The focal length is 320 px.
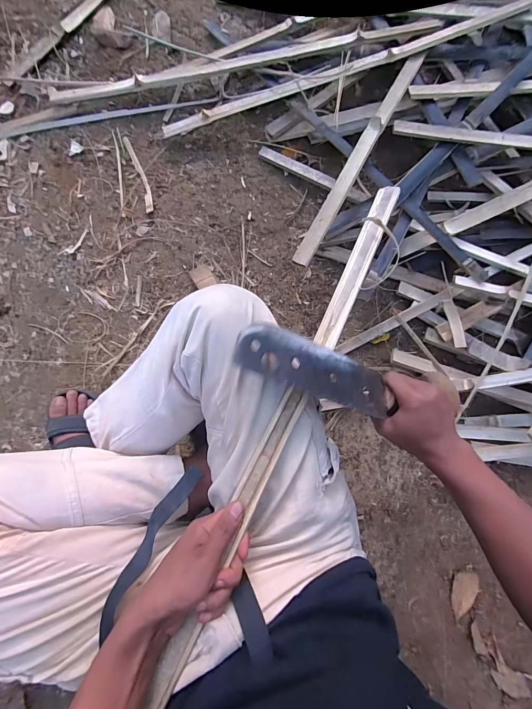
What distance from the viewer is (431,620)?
64.1 cm

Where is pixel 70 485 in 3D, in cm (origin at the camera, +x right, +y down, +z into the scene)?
(-23.4, 15.7, 38.3)

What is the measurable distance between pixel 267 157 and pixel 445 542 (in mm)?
949

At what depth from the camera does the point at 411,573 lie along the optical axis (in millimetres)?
656

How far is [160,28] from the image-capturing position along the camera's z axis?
78.2cm

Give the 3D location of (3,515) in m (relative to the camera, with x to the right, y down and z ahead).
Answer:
(-0.283, 0.173, 0.343)

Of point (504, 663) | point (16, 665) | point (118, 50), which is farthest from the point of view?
point (118, 50)

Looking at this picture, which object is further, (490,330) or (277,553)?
(490,330)

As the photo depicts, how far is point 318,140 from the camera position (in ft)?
2.437

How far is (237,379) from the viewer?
0.362 metres

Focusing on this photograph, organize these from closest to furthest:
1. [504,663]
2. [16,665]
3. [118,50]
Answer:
[16,665] < [504,663] < [118,50]

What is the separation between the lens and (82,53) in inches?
29.80

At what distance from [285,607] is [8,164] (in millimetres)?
968

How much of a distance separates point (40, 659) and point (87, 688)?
9.6 centimetres

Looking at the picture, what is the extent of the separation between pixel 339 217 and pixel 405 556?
0.744 metres

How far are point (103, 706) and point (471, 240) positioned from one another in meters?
0.949

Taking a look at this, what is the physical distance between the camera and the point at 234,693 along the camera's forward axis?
0.284 meters

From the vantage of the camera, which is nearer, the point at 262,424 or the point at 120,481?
the point at 262,424

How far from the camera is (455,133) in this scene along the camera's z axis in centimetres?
67.5

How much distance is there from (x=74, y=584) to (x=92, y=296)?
52.5 cm

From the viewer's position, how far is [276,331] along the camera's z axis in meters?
0.359

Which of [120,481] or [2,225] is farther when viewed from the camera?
[2,225]

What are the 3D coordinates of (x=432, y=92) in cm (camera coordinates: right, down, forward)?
(36.8, -58.1, 71.0)
